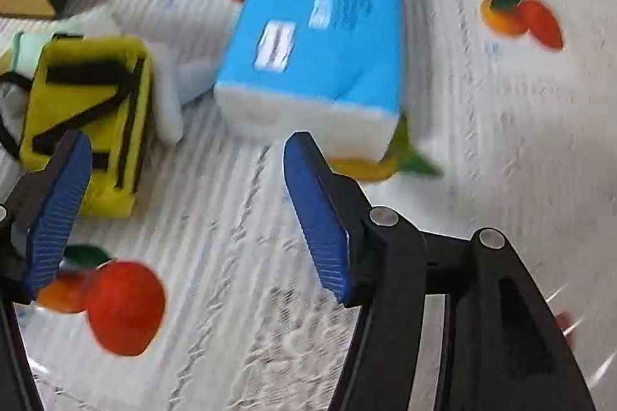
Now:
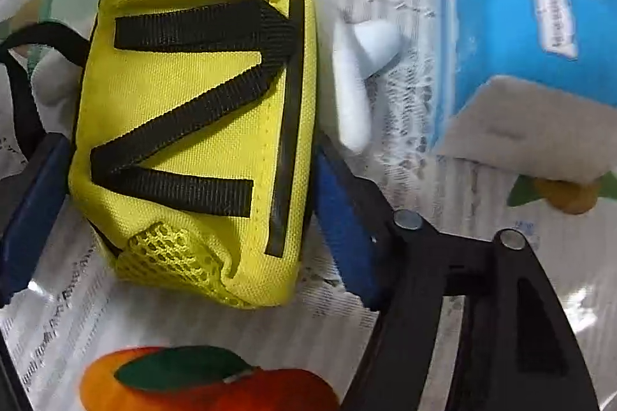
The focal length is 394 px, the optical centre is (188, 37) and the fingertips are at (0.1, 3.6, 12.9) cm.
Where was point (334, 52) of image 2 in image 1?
[161, 85]
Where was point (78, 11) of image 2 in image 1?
[30, 60]
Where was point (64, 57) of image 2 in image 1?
[21, 89]
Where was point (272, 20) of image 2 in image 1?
[125, 71]
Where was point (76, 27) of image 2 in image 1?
[26, 73]
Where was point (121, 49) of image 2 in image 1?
[49, 84]
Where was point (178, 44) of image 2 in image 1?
[78, 82]
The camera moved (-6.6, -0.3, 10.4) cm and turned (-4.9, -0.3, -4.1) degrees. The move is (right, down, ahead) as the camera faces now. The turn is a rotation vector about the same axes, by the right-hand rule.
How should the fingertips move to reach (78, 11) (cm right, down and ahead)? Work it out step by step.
In image 1: (30, 60)
Lens distortion: too large to triangulate
Depth by eye ~ 17.0 cm
Right of the camera ~ -4.9 cm
Down from the camera ~ -1.1 cm
Offset = (right, down, depth) - fingertips = (-4.9, -1.1, 17.0) - (0.1, 3.6, 12.9) = (-5.0, -4.7, 4.1) cm
Between the fingers? no
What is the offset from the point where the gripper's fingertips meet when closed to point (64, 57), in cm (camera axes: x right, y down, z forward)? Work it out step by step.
In image 1: (21, 89)
Lens distortion: too large to triangulate
Depth by eye ~ 14.0 cm
Right of the camera ~ -4.6 cm
Down from the camera ~ 0.7 cm
Offset = (right, down, depth) - fingertips = (-4.6, 0.7, 14.0) - (0.1, 3.6, 12.9) = (-4.7, -2.9, 1.1) cm
Between the fingers? no
